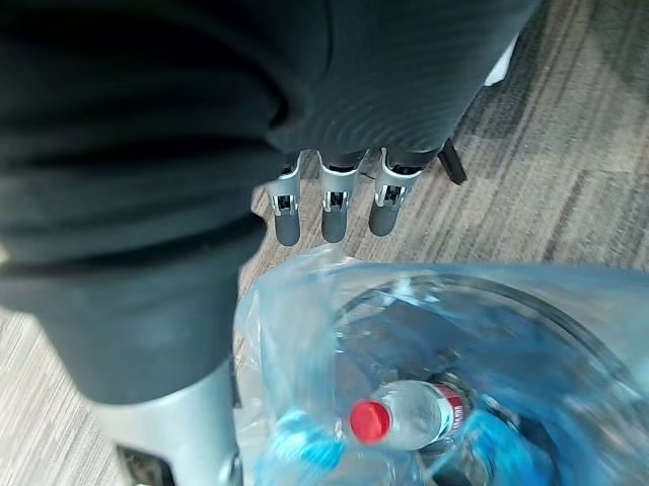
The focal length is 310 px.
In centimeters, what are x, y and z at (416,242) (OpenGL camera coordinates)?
(14.8, 1.8, -45.4)

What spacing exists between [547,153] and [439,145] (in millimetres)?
415

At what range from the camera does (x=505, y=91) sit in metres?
0.45

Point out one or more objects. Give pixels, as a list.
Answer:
- bottle (411, 415)

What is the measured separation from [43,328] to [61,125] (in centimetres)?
3.6

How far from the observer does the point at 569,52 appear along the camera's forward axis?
1.353 ft

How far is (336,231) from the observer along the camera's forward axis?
19.6 cm

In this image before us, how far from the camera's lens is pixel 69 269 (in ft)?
0.15

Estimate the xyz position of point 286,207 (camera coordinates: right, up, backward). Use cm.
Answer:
(-1.7, 2.8, -17.7)

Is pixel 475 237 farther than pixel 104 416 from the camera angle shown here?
Yes

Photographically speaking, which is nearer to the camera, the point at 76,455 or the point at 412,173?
the point at 412,173

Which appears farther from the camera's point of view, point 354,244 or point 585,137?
point 354,244

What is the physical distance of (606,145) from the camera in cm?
35.8

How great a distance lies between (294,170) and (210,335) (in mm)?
102

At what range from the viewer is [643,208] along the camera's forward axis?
32.3cm

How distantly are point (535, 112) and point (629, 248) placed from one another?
211 millimetres

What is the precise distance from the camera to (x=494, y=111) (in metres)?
0.45

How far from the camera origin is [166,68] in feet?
0.13
